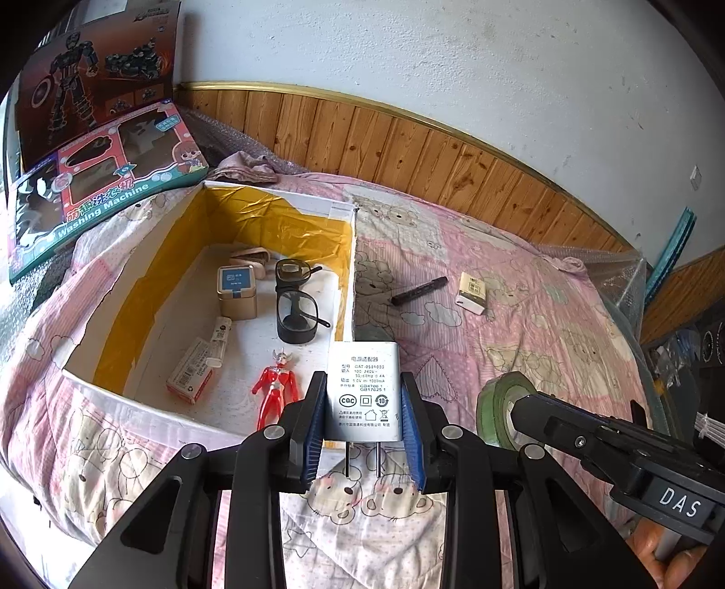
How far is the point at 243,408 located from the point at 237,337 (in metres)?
0.09

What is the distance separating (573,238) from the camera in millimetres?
705

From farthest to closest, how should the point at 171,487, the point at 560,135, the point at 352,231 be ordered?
the point at 560,135 > the point at 352,231 > the point at 171,487

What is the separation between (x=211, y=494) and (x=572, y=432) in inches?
5.40

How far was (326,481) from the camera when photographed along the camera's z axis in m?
0.23

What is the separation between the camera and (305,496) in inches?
8.39

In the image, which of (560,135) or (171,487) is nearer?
(171,487)

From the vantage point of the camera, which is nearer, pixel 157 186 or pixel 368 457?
pixel 368 457

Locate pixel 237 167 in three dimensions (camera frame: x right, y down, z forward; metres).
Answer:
(-0.263, -0.295, 0.493)

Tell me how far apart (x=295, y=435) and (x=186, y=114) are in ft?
2.64

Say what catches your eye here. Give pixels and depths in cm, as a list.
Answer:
- pink bed quilt (521, 326): 47.2 cm
- white power adapter (363, 391): 10.6 cm
- white tube (219, 335): 28.2 cm
- red-and-white packet (190, 378): 24.3 cm
- box (205, 410): 24.2 cm

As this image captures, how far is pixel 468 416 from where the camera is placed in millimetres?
321

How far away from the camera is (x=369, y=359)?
0.368 feet

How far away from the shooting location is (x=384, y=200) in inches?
25.83

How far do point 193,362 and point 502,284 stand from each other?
1.929 feet

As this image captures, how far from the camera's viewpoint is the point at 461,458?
67 mm

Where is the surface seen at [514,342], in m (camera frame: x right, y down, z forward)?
(0.269, 0.062, 0.438)

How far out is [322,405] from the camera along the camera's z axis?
0.10 m
